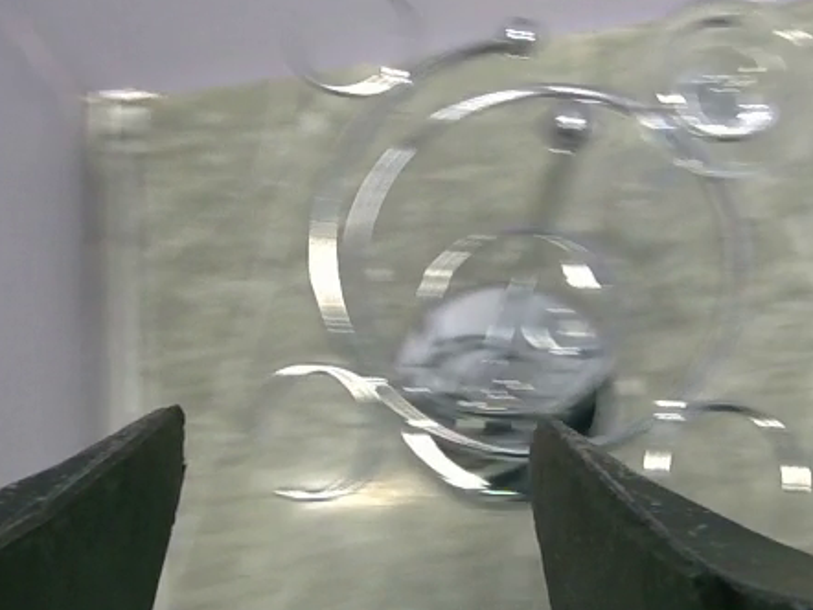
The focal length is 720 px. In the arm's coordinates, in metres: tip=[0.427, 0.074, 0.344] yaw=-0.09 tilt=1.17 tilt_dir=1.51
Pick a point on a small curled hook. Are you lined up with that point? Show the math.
Small curled hook: at (389, 78)
Going straight down, the gripper lands at: (417, 517)
Offset right in the picture ≈ -0.020 m
Offset up in the picture ≈ 0.322 m
Picture right, in the arm's axes = (cos(yaw), sin(yaw)) = (cos(-0.09), sin(-0.09)) = (0.996, -0.090)
Picture up, in the arm's axes = (-sin(yaw), cos(yaw)) = (0.090, 0.996)
Move = offset right × picture right + offset up × picture up = -0.020 × (0.996, -0.090) + 0.322 × (0.090, 0.996) = (0.009, 0.323) m
Goal = tip + move = (0.427, 0.074) + (0.009, 0.323) = (0.436, 0.397) m
Length of the move = √(0.009² + 0.323²) = 0.323 m
Lined up (within 0.02 m)? 0.323 ≥ 0.02, so no
